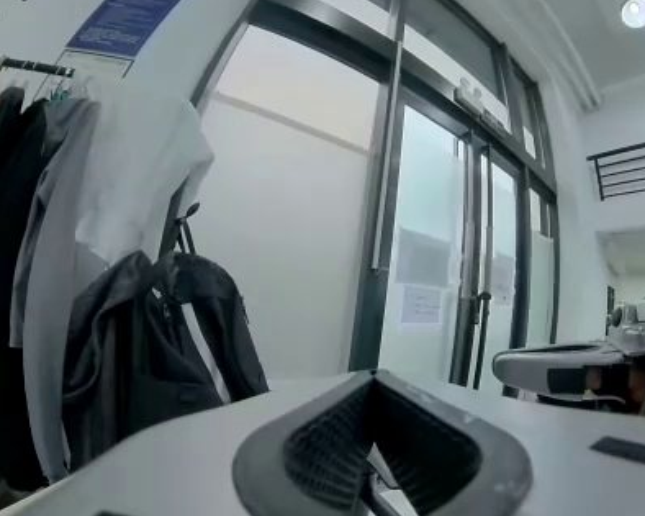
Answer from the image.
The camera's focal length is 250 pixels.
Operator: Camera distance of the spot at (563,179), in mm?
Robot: 2084 millimetres from the camera.
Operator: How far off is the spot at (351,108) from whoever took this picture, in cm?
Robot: I'd say 126 centimetres.
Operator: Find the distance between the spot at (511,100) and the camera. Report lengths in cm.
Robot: Close to 196 centimetres.
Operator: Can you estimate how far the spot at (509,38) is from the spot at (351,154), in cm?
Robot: The distance is about 320 centimetres.
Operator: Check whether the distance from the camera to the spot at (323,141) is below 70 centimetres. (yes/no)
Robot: no
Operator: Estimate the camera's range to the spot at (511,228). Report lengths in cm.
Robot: I'd estimate 175 centimetres.
